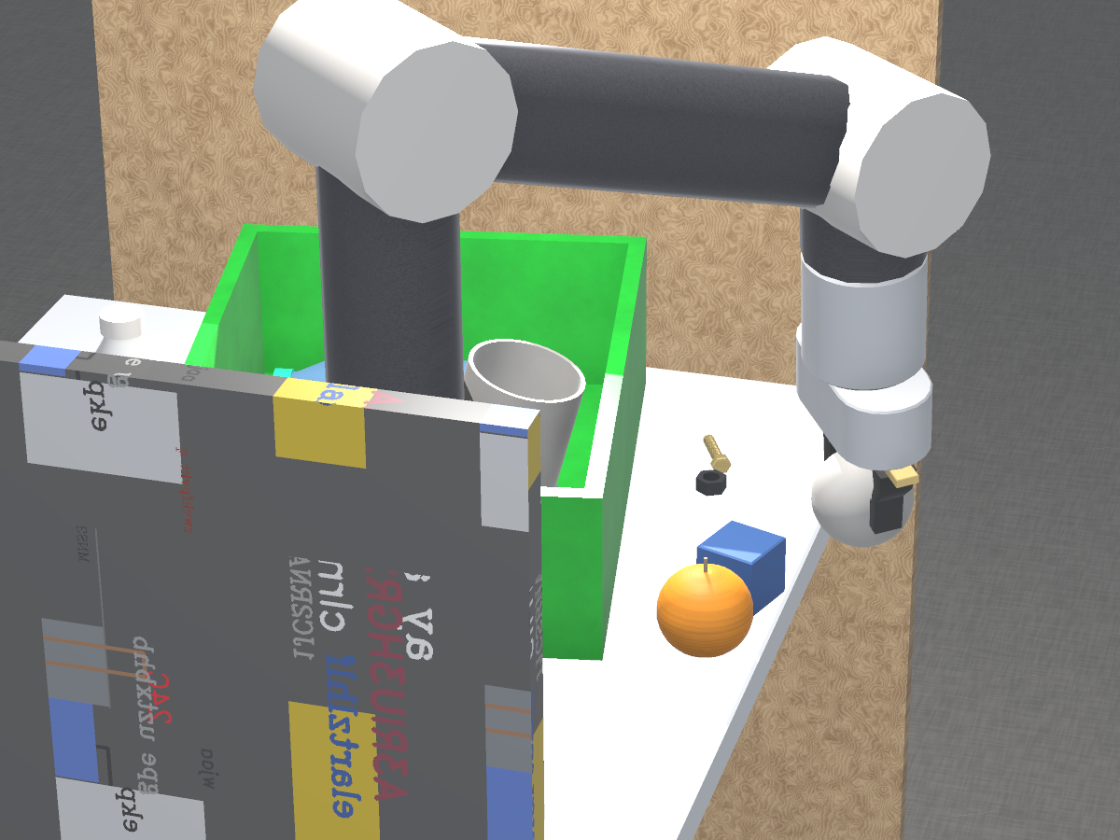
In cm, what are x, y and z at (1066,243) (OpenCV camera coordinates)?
(63.1, -22.1, 427.8)

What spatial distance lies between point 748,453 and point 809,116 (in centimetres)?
60.2

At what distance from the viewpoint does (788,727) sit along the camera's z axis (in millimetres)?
2854

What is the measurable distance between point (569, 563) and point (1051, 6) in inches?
117.79

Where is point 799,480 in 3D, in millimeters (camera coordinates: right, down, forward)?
(170, 43, 2440)

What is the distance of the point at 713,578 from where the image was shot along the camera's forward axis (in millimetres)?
2204

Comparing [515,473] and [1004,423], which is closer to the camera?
[515,473]

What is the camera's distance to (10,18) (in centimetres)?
500.0

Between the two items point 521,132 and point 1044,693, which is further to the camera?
point 1044,693

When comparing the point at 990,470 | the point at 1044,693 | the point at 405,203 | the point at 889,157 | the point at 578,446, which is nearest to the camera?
the point at 405,203

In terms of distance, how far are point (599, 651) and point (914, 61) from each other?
0.585m

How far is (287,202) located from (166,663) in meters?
1.118

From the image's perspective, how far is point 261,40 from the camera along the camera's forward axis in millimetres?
2704

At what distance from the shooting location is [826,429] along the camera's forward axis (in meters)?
2.063

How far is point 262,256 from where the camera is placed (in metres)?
2.545

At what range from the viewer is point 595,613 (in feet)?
7.247

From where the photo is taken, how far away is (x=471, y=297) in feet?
8.349

